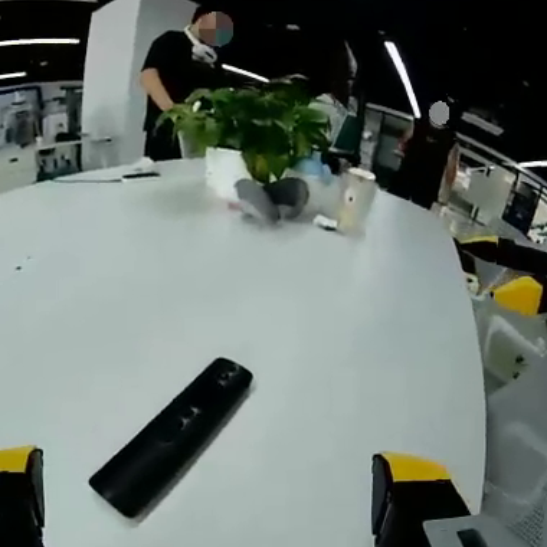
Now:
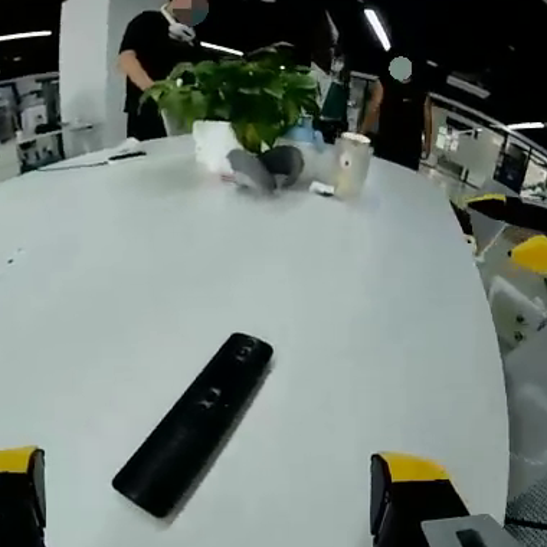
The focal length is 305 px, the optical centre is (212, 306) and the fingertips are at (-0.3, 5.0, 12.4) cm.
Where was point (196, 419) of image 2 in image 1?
[173, 433]
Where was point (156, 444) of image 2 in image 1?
[134, 452]
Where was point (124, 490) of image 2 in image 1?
[100, 489]
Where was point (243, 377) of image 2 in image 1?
[223, 399]
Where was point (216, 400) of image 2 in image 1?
[194, 418]
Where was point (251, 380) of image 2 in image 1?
[229, 402]
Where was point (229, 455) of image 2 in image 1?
[203, 466]
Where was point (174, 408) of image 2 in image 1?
[154, 422]
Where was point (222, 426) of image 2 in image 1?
[198, 441]
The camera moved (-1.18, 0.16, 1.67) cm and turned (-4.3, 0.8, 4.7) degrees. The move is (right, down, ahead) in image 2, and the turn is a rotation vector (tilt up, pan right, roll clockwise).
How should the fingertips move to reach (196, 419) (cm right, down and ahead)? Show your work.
Same point in image 1: (173, 433)
Lens distortion: small
Without the rotation = (173, 433) rotated by (4.3, -0.8, -4.7) degrees = (179, 410)
Disparity in x = 179 - 196 = -17 px
Pixels from centre = 179 - 212 = -33 px
Depth = (focal length × move right - pixels from centre × move ahead) / disparity = (305 × (-1.18) - (-33) × 1.67) / (-17) = (-359.9 - (-55.11)) / (-17) = -304.79 / (-17) = 17.9 cm
Right of the camera ≈ -1.0 cm
Down from the camera ≈ 7.0 cm
Offset = (right, down, depth) - fingertips = (-1.0, 7.0, 17.9) - (-0.3, 5.0, 12.4) = (-0.7, 2.0, 5.5) cm
Between the fingers? no
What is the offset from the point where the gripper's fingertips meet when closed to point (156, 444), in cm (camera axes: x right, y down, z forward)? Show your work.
Same point in image 1: (134, 452)
Lens distortion: too large to triangulate
Depth ≈ 16.8 cm
Right of the camera ≈ -3.4 cm
Down from the camera ≈ 8.3 cm
Offset = (right, down, depth) - fingertips = (-3.4, 8.3, 16.8) - (-0.3, 5.0, 12.4) = (-3.1, 3.3, 4.4) cm
Between the fingers? no
